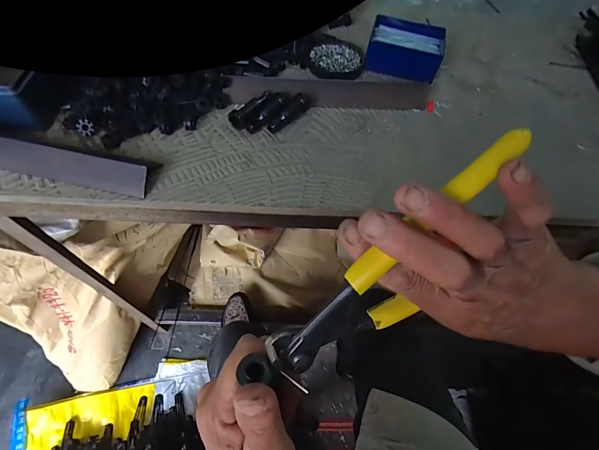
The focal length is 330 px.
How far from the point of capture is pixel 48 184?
36.3 cm

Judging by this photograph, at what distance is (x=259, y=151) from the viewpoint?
1.345 feet

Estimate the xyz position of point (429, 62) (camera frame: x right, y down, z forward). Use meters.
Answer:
(0.193, -0.241, 0.484)

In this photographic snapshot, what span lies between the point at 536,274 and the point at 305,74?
43.8 cm

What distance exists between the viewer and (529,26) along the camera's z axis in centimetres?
63.0

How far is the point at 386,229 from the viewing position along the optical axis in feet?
0.45

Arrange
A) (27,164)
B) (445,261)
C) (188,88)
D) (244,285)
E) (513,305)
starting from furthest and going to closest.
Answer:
(244,285), (188,88), (27,164), (513,305), (445,261)

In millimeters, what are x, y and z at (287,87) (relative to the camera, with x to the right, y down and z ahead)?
(-17, -189, 449)

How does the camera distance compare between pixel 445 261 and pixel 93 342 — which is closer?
pixel 445 261

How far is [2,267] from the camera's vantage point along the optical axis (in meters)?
0.61

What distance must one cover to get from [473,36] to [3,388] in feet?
5.03

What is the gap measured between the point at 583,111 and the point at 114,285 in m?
0.97

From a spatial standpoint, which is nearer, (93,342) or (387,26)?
(387,26)

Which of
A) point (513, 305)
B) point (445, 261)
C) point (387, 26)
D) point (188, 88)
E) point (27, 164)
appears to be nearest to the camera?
point (445, 261)

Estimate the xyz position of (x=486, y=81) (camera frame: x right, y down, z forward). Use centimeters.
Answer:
(30.1, -23.1, 52.6)

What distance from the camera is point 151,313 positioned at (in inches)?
37.84

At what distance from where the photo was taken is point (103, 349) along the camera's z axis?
858 mm

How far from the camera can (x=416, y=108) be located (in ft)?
1.56

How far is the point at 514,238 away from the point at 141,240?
28.24 inches

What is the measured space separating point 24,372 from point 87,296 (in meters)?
0.49

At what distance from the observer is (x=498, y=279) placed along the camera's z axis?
166 millimetres

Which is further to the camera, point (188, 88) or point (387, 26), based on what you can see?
point (387, 26)

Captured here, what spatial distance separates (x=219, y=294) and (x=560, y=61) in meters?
0.98
